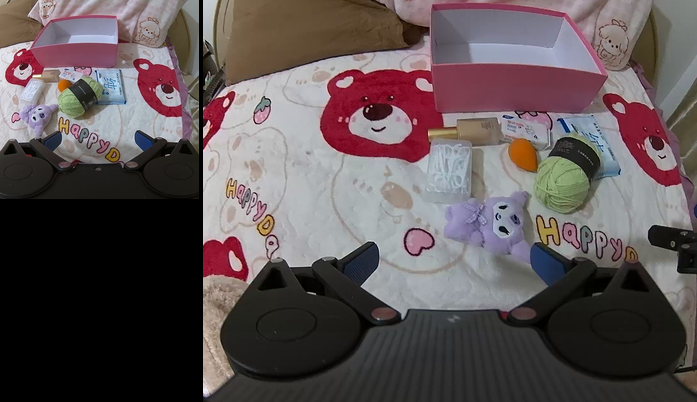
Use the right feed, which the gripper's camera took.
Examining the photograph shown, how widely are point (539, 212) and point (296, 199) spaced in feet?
1.190

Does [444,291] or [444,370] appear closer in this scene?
[444,370]

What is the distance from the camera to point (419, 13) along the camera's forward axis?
37.5 centimetres

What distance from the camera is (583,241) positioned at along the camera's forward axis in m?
0.299

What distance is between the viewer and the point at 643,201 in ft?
1.045

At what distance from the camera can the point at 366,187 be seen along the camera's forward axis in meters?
0.328

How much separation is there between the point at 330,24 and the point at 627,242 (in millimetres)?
710

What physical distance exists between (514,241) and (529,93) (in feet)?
0.757

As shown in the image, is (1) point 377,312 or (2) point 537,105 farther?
(2) point 537,105

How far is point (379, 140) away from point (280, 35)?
0.428 metres

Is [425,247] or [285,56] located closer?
[425,247]

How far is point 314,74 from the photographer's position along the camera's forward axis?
41.8cm

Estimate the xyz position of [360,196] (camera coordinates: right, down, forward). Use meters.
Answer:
(-0.127, -0.005, 0.323)

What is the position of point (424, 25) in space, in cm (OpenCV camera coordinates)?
(-5.8, -37.7, 41.3)

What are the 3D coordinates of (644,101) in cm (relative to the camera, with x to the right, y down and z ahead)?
(47.2, -23.3, 39.3)

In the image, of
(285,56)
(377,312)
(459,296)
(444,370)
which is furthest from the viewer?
(285,56)

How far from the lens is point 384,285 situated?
0.277m

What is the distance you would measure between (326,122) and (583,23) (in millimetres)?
576

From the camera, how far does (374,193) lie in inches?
12.76

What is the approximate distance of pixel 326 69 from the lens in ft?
1.377

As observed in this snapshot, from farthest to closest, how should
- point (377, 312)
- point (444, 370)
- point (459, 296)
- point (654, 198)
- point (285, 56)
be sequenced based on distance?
point (285, 56) → point (654, 198) → point (459, 296) → point (377, 312) → point (444, 370)

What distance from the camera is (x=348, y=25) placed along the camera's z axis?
0.373 meters

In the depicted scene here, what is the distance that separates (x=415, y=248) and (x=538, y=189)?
17.7 centimetres
